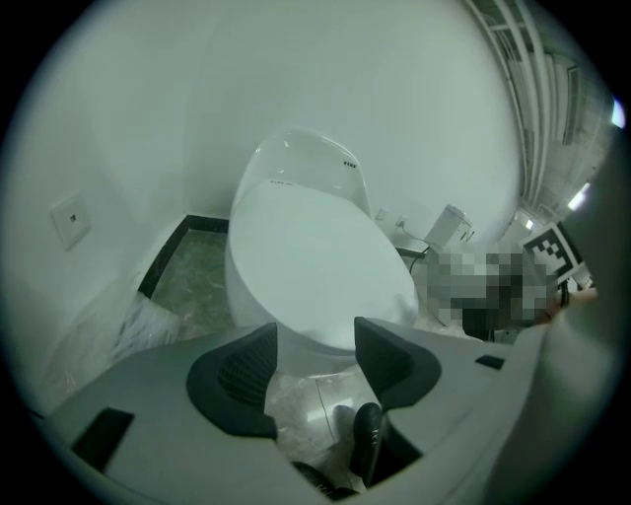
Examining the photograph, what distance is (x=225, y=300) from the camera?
50.7 centimetres

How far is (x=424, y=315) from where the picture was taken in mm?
818

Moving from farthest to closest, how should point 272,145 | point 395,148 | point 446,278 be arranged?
point 446,278 → point 395,148 → point 272,145

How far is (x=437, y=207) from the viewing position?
1096mm

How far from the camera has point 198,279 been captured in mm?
519

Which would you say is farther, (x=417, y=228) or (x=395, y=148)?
(x=417, y=228)

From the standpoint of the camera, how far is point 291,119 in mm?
535

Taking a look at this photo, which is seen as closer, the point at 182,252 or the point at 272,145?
the point at 272,145

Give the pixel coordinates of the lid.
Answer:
[307,266]

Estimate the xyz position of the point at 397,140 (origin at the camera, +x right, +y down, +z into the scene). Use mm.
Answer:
(472, -643, 684)

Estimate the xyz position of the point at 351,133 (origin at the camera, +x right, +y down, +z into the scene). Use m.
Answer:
(0.176, -0.592, 0.627)

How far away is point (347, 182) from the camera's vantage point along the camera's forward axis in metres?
0.47

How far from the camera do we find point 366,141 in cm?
66.6

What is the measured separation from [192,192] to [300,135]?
2.078 feet

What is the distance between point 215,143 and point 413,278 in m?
1.53

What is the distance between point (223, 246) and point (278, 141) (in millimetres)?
594

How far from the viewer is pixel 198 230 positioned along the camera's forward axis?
71.7cm

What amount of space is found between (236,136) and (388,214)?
1049mm
